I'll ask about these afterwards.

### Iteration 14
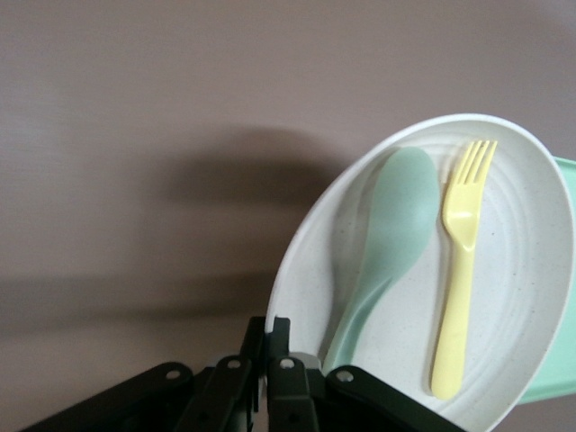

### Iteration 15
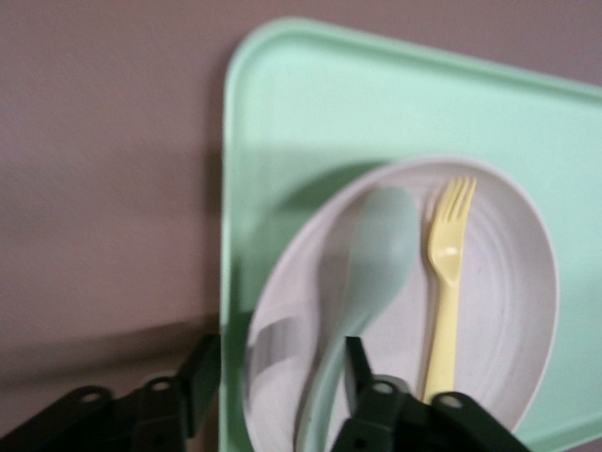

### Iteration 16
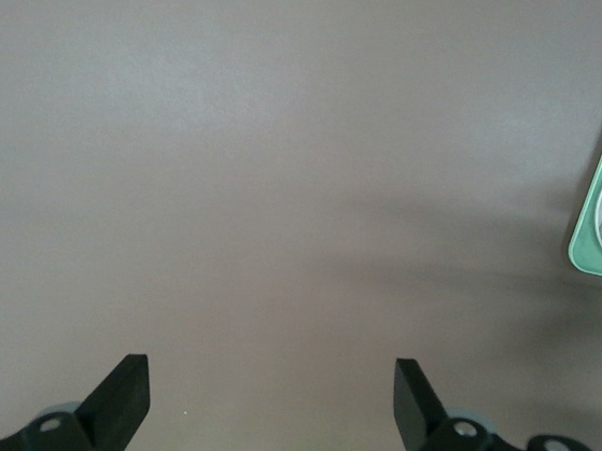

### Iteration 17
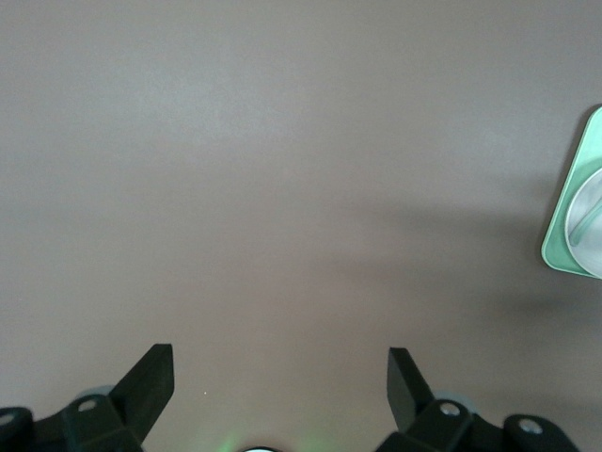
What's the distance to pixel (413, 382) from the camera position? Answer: roughly 12.2 cm
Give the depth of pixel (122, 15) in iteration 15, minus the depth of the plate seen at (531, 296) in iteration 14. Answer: -9.0 cm
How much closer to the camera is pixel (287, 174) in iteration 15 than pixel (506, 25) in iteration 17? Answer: 36.0 cm
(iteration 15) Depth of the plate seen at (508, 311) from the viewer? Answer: roughly 23.9 cm
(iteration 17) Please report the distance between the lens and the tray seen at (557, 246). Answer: roughly 59.1 cm
